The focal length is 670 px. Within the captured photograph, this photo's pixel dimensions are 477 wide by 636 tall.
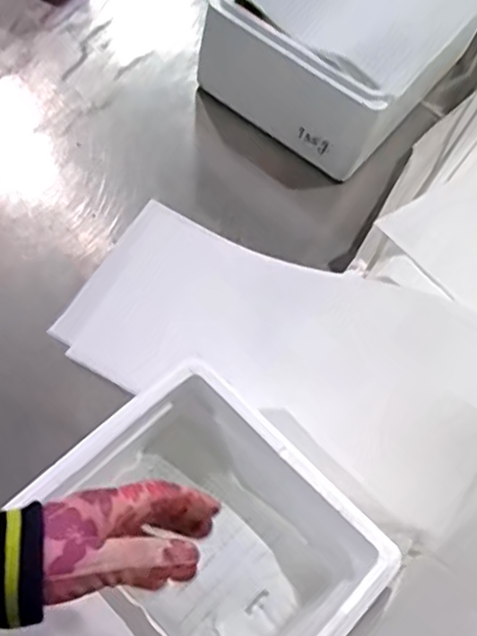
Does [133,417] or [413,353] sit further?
[413,353]

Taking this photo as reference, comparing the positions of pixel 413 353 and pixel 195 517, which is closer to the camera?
pixel 195 517

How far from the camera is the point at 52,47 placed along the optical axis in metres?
0.87

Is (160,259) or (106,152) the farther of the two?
(106,152)

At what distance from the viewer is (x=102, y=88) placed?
84.5 cm

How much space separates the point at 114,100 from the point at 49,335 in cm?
33.7

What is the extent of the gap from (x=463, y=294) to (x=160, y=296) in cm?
29.2

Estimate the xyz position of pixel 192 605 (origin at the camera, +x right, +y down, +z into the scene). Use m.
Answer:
(-0.037, 0.229, 0.517)

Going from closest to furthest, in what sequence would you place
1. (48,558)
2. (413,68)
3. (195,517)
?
(48,558) < (195,517) < (413,68)

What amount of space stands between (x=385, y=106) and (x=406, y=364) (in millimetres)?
269

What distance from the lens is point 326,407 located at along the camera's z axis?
0.68 m

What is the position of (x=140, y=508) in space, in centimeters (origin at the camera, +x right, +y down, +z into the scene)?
(-5.7, 11.1, 37.7)

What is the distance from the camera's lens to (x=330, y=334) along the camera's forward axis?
0.68 meters

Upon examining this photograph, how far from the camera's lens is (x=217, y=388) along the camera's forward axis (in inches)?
21.23

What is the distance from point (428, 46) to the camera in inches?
30.21

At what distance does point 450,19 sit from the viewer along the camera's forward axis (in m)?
0.78

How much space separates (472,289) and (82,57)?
0.55 m

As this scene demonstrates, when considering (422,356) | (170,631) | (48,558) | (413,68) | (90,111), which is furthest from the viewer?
(90,111)

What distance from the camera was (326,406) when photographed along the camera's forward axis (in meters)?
0.68

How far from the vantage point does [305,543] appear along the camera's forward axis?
1.814 feet

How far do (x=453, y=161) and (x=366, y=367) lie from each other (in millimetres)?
278

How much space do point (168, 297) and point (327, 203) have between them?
0.25 meters

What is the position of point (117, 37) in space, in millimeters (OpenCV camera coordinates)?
(-161, -364, 890)
